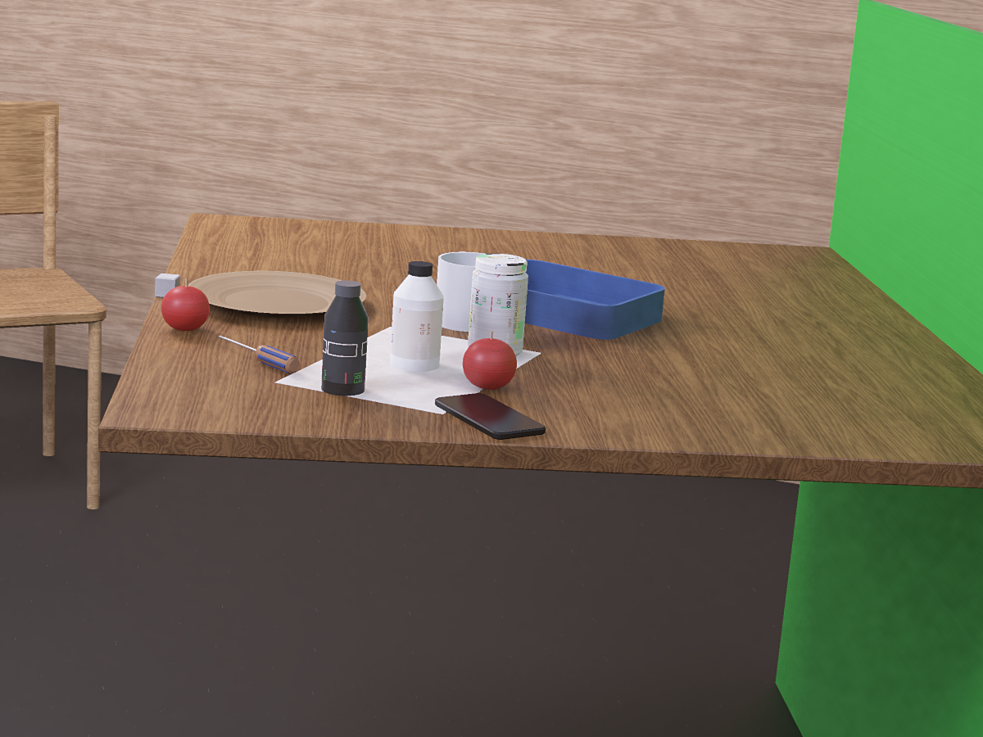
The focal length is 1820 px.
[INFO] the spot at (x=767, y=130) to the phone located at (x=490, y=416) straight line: 2.5 m
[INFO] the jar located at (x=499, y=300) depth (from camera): 2.3 m
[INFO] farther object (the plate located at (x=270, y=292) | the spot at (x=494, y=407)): the plate located at (x=270, y=292)
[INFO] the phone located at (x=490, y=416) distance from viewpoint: 2.1 m
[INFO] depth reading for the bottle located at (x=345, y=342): 2.1 m
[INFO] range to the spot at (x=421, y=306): 2.2 m
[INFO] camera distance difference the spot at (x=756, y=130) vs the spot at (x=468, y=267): 2.0 m
